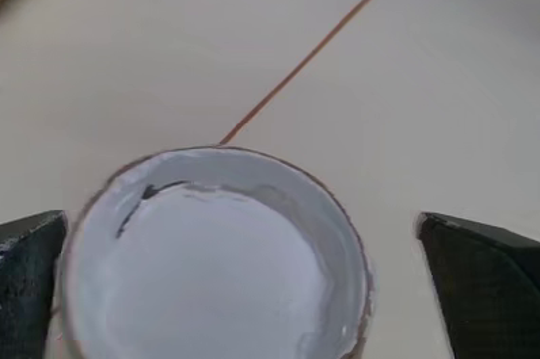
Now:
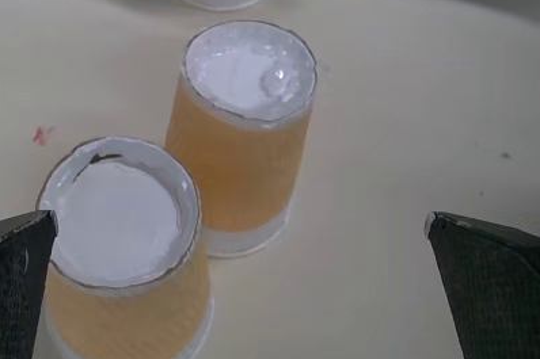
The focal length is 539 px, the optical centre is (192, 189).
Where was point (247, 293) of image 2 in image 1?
out of view
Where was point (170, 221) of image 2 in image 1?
moved
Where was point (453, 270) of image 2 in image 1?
on the gripper
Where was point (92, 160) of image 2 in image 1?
moved
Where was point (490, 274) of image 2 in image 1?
on the gripper
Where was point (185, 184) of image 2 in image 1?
moved
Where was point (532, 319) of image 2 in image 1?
on the gripper
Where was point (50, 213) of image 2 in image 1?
on the gripper
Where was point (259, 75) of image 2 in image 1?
out of view
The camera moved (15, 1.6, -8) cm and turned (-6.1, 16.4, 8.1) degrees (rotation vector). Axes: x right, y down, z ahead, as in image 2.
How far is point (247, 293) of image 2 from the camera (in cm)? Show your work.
In image 1: out of view, so can't triangulate
Depth ≈ 24.2 cm
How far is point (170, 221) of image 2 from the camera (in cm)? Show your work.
In image 1: it moved, so can't triangulate
Depth ≈ 16.7 cm
